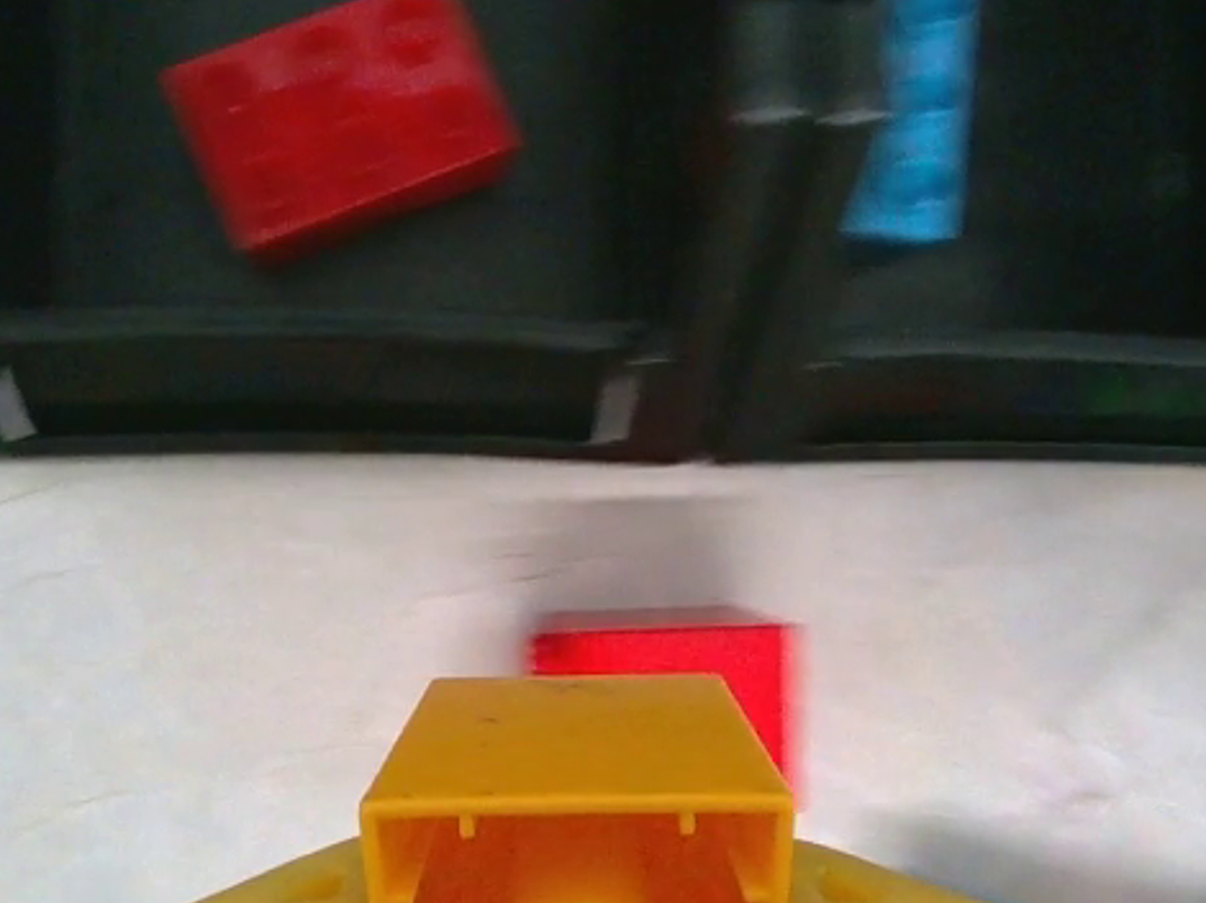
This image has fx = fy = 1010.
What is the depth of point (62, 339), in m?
0.139
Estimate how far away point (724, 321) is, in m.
0.144
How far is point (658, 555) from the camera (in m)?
0.197
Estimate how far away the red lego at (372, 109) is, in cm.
16.7
